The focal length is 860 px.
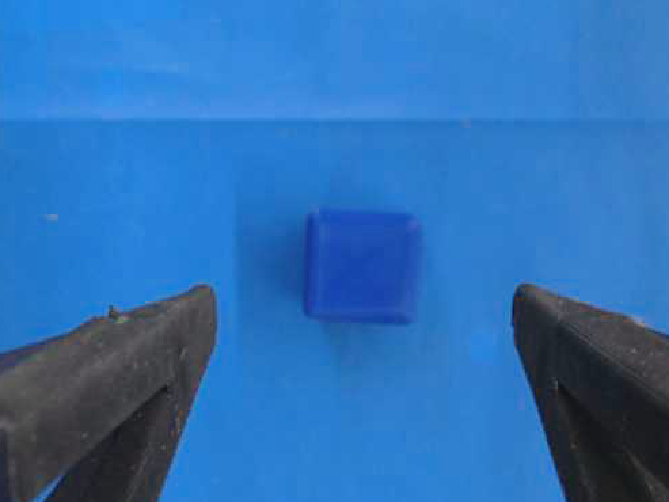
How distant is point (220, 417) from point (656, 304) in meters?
0.18

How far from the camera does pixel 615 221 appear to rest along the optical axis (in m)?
0.34

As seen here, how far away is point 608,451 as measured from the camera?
0.432 ft

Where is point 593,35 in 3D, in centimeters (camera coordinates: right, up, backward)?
(10.1, 8.4, -33.7)

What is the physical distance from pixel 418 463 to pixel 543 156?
132 mm

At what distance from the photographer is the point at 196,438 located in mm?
345

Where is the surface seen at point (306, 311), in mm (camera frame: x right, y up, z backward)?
(-10, -21, -301)

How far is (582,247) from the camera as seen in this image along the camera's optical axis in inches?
13.39

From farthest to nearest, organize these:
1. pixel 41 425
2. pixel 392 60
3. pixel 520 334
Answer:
pixel 392 60 → pixel 520 334 → pixel 41 425

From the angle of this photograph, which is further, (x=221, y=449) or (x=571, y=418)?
(x=221, y=449)

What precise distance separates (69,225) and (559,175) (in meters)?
0.19

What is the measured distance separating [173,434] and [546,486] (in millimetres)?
238

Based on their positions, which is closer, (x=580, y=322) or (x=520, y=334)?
(x=580, y=322)

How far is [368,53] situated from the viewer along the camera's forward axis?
1.112ft

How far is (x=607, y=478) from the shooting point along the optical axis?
12.9 cm

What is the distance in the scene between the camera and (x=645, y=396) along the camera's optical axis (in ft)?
0.33

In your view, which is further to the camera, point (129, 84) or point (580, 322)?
point (129, 84)

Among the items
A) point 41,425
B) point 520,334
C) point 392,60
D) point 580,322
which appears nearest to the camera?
point 41,425

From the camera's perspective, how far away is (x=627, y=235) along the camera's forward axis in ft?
1.11

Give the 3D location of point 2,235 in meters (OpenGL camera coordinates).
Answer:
(-0.132, 0.006, -0.344)

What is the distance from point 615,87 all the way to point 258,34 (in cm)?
14.1

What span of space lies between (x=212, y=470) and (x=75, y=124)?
148 millimetres

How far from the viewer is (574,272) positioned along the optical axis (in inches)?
13.41
